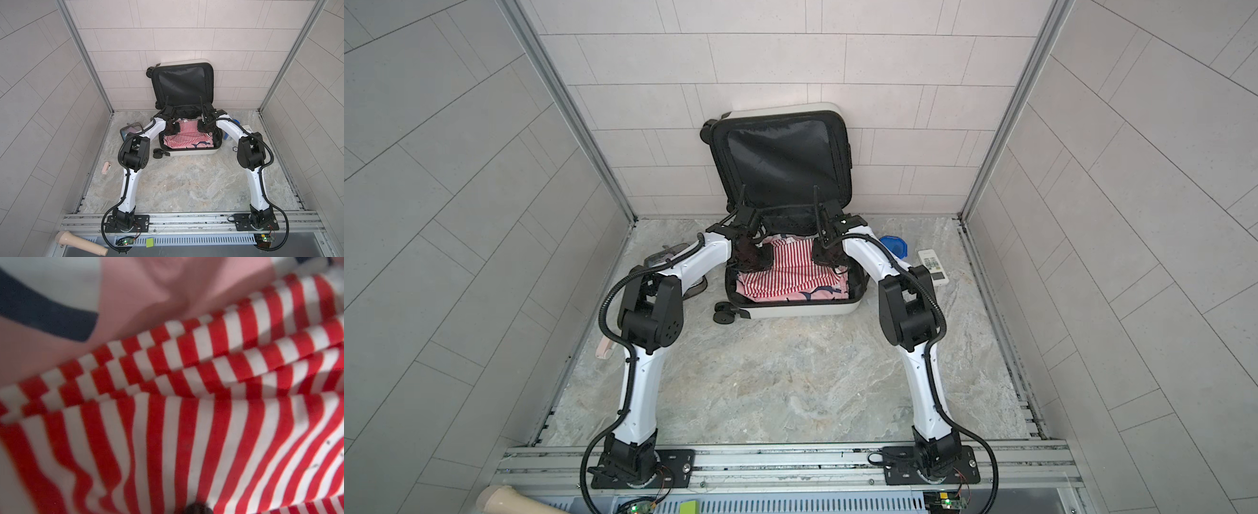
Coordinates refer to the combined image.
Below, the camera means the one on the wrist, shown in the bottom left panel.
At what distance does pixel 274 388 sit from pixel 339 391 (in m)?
0.025

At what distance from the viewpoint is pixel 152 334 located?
9.2 cm

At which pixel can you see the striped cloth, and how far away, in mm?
(265,437), 80 mm

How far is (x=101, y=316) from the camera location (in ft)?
0.312

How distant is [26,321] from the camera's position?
0.091 metres

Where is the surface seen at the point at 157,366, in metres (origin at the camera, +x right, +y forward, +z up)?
(-0.006, 0.090, 0.007)

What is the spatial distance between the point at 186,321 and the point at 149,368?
2.4 cm

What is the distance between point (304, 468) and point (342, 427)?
0.073ft

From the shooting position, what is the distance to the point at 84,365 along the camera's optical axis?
0.296 feet

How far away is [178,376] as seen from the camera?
88 millimetres

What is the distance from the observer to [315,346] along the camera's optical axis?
0.079 metres

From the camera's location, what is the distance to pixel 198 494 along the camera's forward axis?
0.271 feet

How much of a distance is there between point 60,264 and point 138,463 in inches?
3.08

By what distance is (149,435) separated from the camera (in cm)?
8.2

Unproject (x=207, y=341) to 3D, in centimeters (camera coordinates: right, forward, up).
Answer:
(1.5, 8.8, 1.7)
